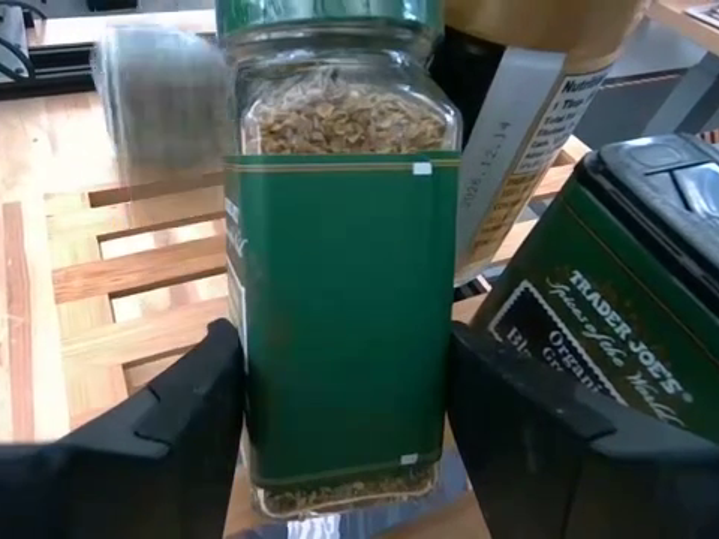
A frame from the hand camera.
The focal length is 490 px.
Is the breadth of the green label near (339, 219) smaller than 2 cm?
No
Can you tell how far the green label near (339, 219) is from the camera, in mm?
83 mm
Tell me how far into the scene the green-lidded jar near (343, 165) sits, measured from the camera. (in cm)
8.1 cm
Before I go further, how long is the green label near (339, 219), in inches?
2.4 in
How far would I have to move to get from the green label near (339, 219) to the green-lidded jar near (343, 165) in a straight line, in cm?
0.9 cm
